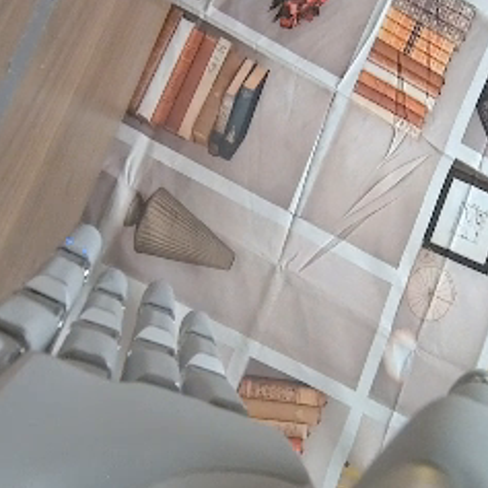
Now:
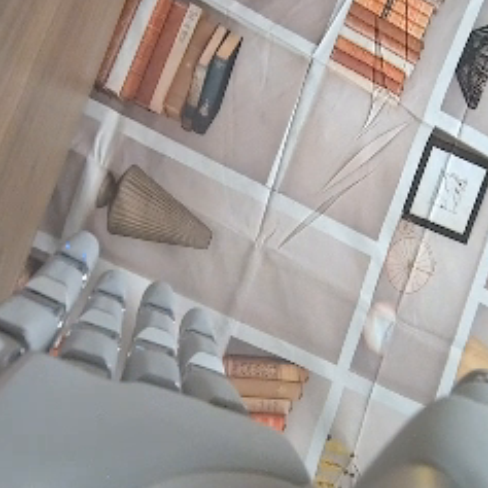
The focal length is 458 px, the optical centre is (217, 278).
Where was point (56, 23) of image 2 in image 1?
[99, 51]
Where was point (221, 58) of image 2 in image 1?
[248, 89]
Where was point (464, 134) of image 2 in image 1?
[485, 167]
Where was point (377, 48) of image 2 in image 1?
[400, 82]
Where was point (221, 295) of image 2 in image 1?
[242, 317]
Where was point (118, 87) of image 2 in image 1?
[149, 113]
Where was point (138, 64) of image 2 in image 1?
[169, 93]
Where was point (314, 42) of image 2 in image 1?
[337, 75]
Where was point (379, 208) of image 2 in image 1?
[400, 237]
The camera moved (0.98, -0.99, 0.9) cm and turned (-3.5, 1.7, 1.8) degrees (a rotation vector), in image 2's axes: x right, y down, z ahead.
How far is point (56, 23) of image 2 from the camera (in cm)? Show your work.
Match in image 1: (99, 51)
Lens distortion: small, but non-square pixels can throw off triangulation
Depth ≈ 34.3 cm
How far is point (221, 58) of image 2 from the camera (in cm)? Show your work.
Match in image 1: (248, 89)
Lens distortion: small, but non-square pixels can throw off triangulation
Depth ≈ 53.2 cm
